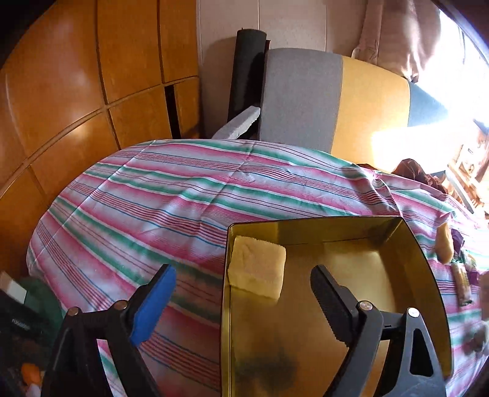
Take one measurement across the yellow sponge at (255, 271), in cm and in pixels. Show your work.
True size ≈ 6.4 cm
Edge pixels: (250, 292), (264, 241)
Size in pixels = √((264 - 250)² + (292 - 241)²) = 53 px
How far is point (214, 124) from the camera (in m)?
1.24
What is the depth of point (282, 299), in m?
0.21
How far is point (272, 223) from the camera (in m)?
0.23
